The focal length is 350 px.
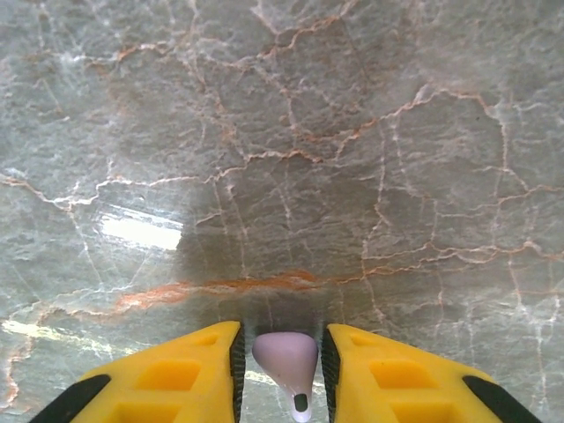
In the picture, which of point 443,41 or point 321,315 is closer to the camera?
point 443,41

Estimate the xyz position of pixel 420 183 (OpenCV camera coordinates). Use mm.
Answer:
(29, -5, 75)

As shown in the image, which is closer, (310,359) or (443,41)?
(443,41)

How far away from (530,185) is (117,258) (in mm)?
96

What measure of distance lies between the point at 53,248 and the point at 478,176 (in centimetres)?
10.1

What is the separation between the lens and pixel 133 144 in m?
0.074

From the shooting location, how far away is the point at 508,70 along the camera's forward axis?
6.5cm

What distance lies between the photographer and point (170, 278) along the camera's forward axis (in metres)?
0.086

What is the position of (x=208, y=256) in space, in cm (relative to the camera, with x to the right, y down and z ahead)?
(-1.9, 1.1, 8.3)

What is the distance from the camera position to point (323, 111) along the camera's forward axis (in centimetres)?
7.0

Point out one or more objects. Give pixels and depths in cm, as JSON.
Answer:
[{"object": "held earbud", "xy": [285, 353], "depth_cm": 8.8}]

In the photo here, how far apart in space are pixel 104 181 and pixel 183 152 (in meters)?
0.020

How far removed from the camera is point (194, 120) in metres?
0.071

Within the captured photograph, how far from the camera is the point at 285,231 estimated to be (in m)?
0.080

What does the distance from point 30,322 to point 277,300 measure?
68 mm

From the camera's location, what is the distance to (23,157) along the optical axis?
76 millimetres

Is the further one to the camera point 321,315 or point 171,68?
point 321,315

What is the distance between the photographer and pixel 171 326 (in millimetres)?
92
